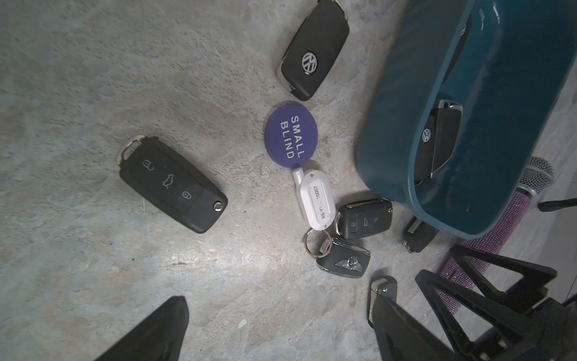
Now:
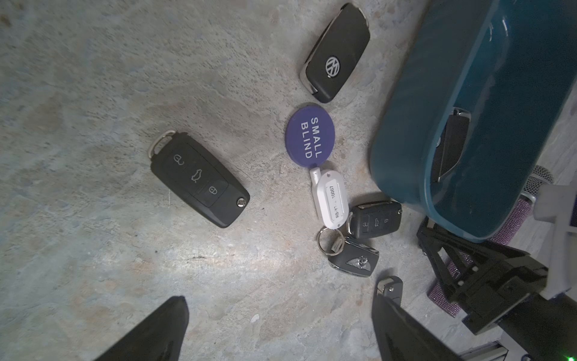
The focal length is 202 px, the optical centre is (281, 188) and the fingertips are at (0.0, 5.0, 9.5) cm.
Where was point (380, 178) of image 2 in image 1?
[367, 176]
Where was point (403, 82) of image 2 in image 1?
[387, 76]
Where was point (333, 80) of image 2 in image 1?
[310, 77]
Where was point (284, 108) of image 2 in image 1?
[261, 107]
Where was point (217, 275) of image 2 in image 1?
[199, 281]
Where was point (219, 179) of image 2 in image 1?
[192, 183]
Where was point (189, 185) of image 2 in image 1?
[161, 190]
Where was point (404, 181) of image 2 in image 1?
[390, 179]
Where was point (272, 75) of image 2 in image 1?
[247, 74]
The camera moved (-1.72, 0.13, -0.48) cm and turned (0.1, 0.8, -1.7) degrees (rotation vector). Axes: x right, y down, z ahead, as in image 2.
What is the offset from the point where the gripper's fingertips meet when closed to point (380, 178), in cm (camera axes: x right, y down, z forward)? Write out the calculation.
Same point in image 1: (367, 176)
Lens distortion: small
With the camera's turn undone = (367, 176) rotated by (-0.1, -0.8, 1.7) degrees = (364, 179)
Shift in x = 364 - 380 = -16 px
Pixels from centre = 364 - 281 = 83 px
Depth = (focal length * move right - pixels from centre * move ahead) / shift = (202 * (-1.72) - 83 * (-0.48)) / (-16) = (-347.44 - (-39.84)) / (-16) = -307.6 / (-16) = 19.2 cm
Right of the camera = (x - centre x) * depth / focal length = (380 - 281) * 19.2 / 202 = 9.4 cm
Down from the camera = (y - centre y) * depth / focal length = (178 - 188) * 19.2 / 202 = -1.0 cm
From the fingertips = (right, down, depth) - fingertips = (9.4, -1.0, 19.2) - (0.0, 5.0, 9.5) = (9.4, -6.0, 9.7) cm
Is that point where the fingertips would close? no
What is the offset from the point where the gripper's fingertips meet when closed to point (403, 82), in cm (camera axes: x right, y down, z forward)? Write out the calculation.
Same point in image 1: (387, 76)
Lens distortion: small
With the camera's turn undone = (387, 76) rotated by (-0.1, -0.8, 1.7) degrees = (387, 80)
Shift in x = 387 - 403 = -16 px
Pixels from centre = 387 - 281 = 106 px
Depth = (focal length * move right - pixels from centre * move ahead) / shift = (202 * (-1.72) - 106 * (-0.48)) / (-16) = (-347.44 - (-50.88)) / (-16) = -296.56 / (-16) = 18.5 cm
Right of the camera ~ 11.2 cm
Down from the camera ~ -9.1 cm
From the fingertips = (right, down, depth) - fingertips = (11.2, -9.1, 18.5) - (0.0, 5.0, 9.5) = (11.2, -14.1, 9.0) cm
Is that point where the fingertips would close? no
